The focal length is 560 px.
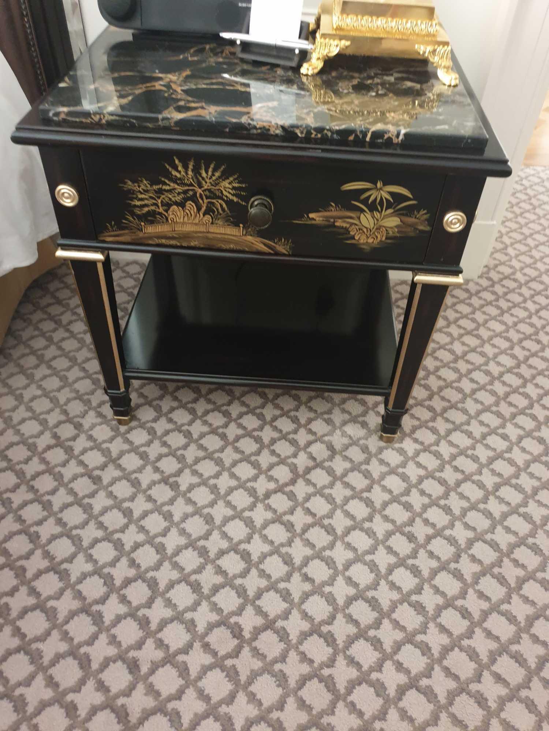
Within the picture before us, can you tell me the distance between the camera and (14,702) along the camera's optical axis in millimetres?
759

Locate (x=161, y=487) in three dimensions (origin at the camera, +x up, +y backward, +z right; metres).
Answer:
(-0.22, -1.00, -0.20)

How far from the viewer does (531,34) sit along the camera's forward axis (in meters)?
1.06

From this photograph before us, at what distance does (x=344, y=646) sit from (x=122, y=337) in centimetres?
66

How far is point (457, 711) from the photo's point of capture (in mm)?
770

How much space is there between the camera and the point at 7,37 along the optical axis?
40.3 inches

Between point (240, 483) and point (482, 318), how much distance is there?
74cm

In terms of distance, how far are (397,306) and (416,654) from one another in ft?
2.57

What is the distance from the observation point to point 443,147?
697 millimetres

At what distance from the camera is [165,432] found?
1081 mm

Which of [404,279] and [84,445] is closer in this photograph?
[84,445]

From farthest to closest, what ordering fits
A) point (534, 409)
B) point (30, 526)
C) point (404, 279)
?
point (404, 279)
point (534, 409)
point (30, 526)

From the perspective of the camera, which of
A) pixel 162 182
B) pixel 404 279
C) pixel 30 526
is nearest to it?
pixel 162 182

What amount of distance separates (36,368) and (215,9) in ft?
2.51

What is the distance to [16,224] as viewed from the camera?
1065mm

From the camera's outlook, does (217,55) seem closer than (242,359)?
Yes

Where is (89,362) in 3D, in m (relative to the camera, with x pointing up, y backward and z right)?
(0.01, -1.20, -0.39)

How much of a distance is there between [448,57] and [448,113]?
128mm

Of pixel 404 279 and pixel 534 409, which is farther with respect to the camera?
pixel 404 279

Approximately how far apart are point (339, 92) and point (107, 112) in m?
0.31

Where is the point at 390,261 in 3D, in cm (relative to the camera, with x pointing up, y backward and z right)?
(15, -81, 17)

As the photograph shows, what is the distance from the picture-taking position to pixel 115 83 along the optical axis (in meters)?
0.76

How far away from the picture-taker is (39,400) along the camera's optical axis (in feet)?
3.70
